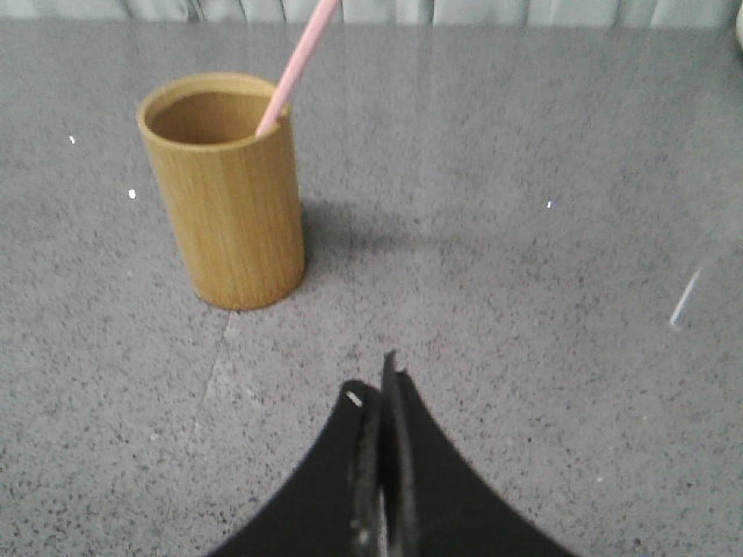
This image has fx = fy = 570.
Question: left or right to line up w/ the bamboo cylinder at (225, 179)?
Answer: Left.

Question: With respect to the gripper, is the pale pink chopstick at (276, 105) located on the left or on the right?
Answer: Left.

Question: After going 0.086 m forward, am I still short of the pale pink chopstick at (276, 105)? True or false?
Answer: True.

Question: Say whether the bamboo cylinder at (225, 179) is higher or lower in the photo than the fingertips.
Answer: Higher.

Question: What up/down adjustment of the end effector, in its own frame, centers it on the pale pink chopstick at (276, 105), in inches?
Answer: 1.7 in up.

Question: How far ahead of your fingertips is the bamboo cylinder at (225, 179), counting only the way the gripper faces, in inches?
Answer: About 8.0 in.

